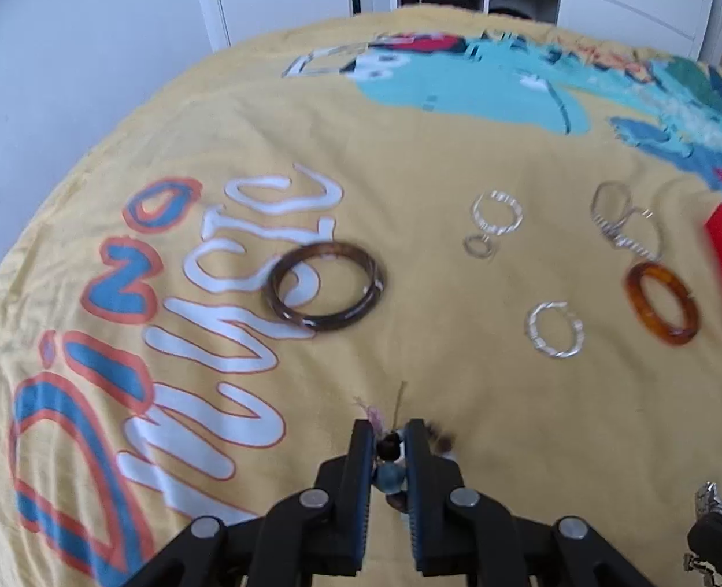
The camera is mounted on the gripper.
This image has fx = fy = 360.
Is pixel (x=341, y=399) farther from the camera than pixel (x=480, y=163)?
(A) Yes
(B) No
(B)
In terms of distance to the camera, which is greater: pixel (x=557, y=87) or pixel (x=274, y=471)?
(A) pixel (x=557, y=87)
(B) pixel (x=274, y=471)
(A)
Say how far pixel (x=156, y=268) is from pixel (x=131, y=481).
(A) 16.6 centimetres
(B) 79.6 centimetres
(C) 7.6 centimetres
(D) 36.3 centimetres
(A)
